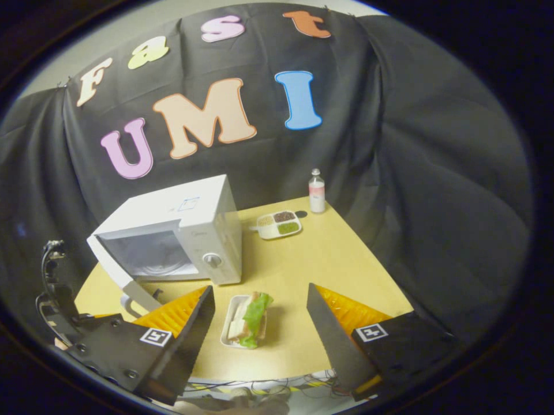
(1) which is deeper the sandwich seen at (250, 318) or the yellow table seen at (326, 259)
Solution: the yellow table
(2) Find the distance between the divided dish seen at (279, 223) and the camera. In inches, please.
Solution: 26.6 inches
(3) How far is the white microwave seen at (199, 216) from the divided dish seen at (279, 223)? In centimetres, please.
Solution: 36.1 centimetres
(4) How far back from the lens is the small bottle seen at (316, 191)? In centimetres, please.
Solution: 68.8 centimetres
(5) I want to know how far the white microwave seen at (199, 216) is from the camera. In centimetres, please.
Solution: 36.0 centimetres
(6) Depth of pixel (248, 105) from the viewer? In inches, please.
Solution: 24.3 inches
